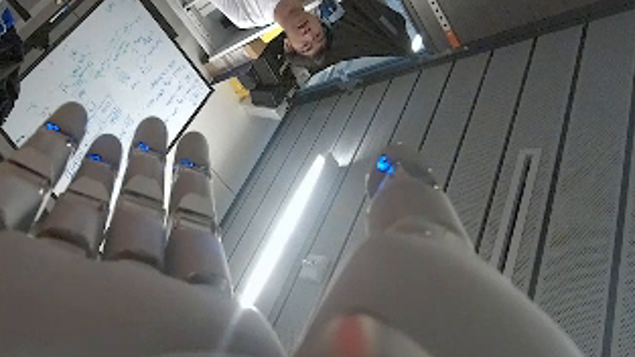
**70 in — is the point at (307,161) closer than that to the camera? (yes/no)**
No

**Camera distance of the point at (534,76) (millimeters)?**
Roughly 2326 mm.

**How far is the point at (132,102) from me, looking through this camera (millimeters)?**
Estimated at 2254 mm.

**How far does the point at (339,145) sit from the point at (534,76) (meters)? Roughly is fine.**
I'd say 1.02 m.

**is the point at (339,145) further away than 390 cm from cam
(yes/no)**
No

